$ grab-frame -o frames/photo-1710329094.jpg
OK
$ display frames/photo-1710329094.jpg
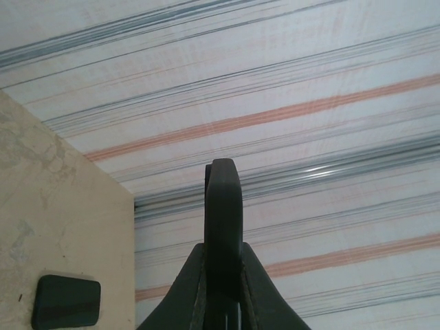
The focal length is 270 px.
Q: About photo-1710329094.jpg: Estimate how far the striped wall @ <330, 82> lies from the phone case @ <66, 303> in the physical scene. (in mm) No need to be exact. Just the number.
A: 604
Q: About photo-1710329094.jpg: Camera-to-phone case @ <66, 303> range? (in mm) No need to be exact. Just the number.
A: 432
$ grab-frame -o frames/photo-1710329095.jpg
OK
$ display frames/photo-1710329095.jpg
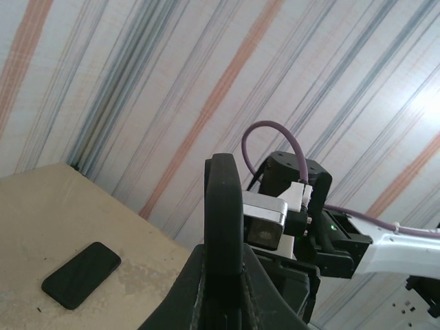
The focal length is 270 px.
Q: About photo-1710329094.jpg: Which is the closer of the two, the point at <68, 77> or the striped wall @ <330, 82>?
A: point at <68, 77>
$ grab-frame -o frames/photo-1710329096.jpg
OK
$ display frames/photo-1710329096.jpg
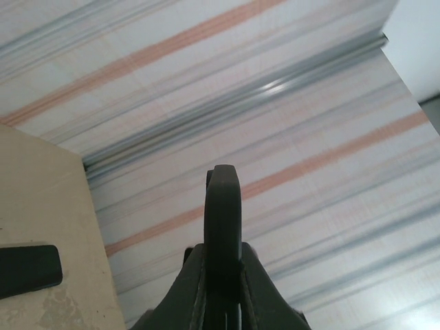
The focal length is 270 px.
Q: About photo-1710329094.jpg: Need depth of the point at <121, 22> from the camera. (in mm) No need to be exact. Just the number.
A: 348
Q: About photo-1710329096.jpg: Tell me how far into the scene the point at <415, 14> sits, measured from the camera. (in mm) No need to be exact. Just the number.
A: 766
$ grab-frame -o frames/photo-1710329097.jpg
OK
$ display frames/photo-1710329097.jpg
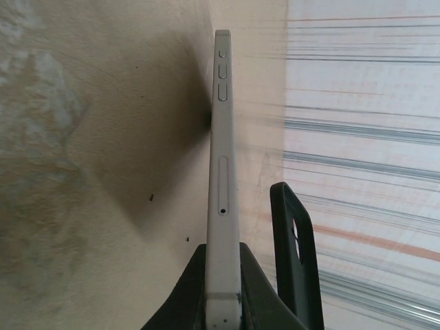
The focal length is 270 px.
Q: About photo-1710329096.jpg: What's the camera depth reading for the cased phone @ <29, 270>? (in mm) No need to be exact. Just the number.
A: 440
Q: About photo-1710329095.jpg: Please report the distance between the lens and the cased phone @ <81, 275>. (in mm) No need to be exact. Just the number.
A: 497
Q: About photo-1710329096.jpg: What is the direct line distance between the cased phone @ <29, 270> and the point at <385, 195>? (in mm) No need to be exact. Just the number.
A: 802
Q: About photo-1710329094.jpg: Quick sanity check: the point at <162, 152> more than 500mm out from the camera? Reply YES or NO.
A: YES
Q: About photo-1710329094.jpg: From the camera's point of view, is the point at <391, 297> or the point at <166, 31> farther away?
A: point at <391, 297>
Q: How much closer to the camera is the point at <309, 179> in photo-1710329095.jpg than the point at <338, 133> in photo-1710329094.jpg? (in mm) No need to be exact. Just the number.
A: 404
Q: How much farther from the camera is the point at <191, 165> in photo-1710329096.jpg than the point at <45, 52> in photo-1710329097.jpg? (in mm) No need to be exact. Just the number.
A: 714
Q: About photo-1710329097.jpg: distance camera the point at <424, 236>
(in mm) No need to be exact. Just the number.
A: 590
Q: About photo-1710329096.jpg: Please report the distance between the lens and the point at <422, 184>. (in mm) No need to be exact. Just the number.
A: 688
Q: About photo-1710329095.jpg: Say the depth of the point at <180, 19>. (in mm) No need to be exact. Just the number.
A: 702
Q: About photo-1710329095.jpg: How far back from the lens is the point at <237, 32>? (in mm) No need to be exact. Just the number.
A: 686
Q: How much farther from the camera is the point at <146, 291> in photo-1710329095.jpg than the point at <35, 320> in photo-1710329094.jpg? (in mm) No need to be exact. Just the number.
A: 189
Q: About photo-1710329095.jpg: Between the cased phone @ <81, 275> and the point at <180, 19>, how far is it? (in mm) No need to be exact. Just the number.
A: 646
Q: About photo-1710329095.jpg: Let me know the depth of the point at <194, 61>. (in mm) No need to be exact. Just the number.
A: 719
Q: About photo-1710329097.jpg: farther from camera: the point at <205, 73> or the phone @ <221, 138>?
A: point at <205, 73>
